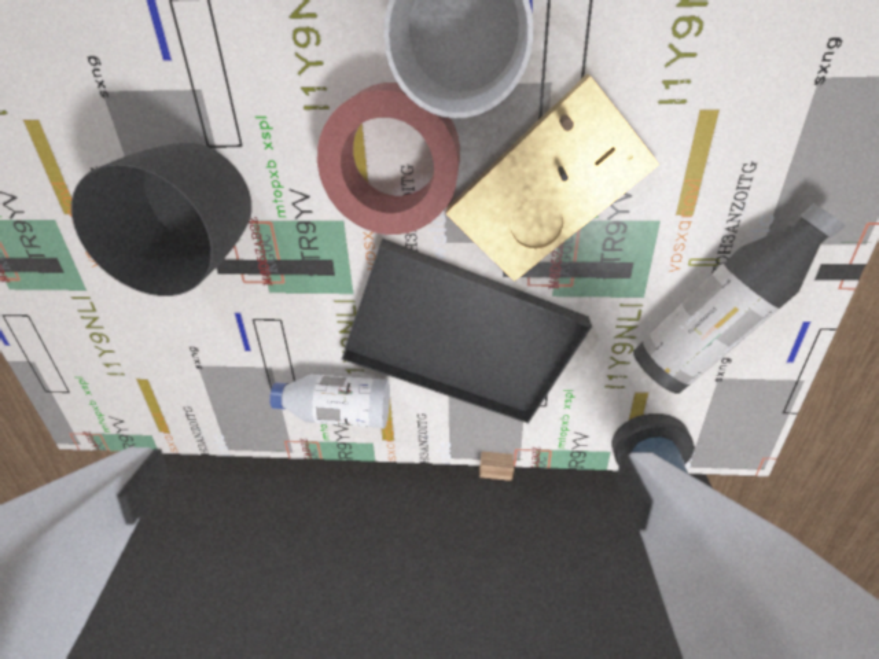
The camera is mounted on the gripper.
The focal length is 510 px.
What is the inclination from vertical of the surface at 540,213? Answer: about 90°
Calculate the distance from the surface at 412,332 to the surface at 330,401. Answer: about 4.6 in
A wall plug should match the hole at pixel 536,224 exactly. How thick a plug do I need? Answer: about 1.9 in
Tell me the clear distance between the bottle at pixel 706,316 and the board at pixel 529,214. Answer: about 4.3 in
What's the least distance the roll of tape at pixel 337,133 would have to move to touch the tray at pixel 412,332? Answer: about 1.0 in
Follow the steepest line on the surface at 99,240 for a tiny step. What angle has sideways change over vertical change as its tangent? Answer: about 1°
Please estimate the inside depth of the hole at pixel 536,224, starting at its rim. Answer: about 0.3 in
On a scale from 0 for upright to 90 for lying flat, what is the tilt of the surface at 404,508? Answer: about 0°
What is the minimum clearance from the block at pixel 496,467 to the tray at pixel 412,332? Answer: about 2.8 in
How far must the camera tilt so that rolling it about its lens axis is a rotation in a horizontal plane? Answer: about 33°
